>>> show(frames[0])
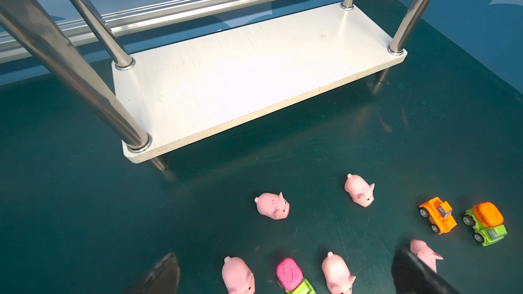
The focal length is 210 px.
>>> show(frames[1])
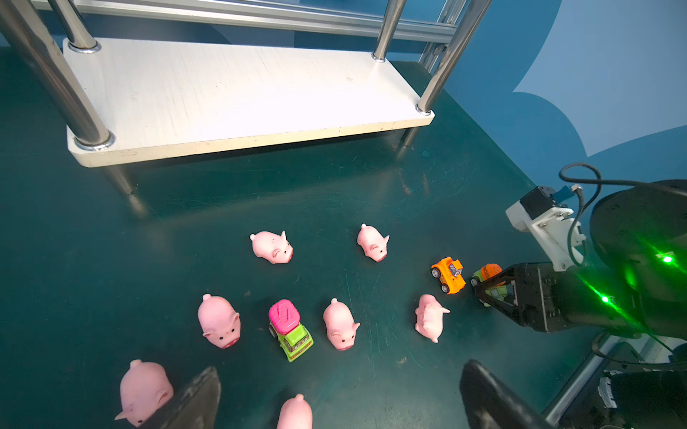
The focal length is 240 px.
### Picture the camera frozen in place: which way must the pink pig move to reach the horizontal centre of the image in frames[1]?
Right.

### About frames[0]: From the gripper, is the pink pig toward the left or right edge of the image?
Right.

